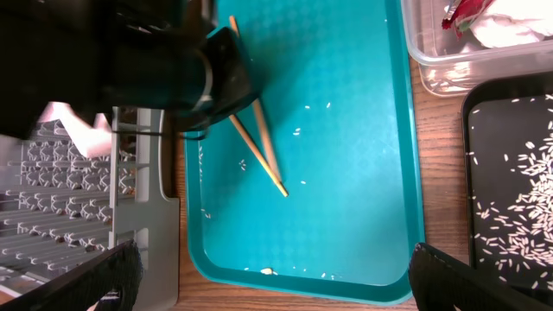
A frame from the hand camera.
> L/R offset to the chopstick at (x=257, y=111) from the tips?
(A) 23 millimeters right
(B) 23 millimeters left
B
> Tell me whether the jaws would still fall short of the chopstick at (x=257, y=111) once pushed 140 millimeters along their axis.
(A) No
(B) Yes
B
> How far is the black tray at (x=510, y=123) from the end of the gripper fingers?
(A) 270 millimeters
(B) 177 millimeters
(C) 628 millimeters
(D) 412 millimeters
A
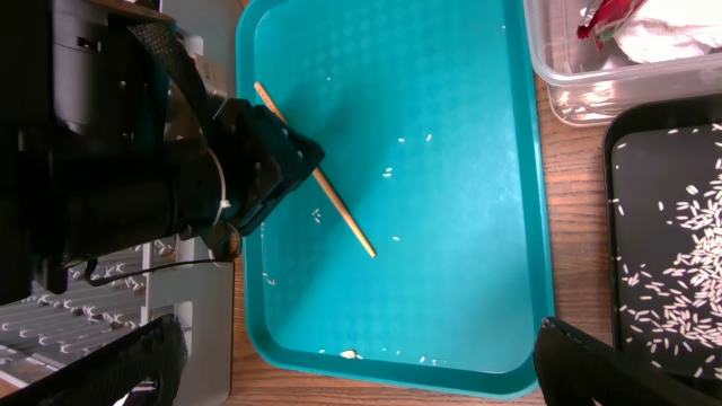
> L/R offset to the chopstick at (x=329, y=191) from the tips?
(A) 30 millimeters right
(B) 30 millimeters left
B
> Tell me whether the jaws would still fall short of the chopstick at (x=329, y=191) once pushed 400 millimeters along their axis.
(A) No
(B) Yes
A
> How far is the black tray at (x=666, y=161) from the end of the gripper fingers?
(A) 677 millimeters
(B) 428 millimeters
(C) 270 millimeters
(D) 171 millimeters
C
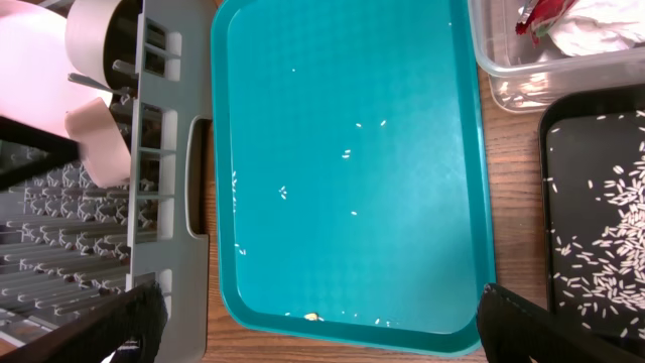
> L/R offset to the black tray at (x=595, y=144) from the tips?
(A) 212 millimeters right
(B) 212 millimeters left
A
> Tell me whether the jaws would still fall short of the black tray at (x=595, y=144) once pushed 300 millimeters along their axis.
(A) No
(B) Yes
A
